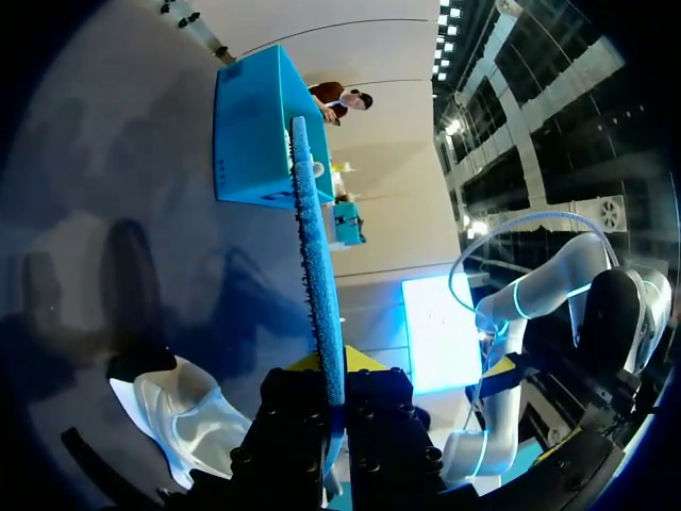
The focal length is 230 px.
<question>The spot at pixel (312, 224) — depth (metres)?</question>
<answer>0.061 metres</answer>
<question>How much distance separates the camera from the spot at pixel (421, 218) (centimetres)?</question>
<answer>225.8 centimetres</answer>
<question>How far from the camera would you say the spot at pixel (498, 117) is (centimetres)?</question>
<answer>303.0 centimetres</answer>
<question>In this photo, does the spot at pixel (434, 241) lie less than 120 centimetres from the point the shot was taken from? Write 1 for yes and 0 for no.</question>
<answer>0</answer>
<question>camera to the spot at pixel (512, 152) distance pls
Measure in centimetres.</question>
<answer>305.6 centimetres</answer>
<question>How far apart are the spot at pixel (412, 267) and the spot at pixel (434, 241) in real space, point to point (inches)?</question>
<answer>14.7 inches</answer>
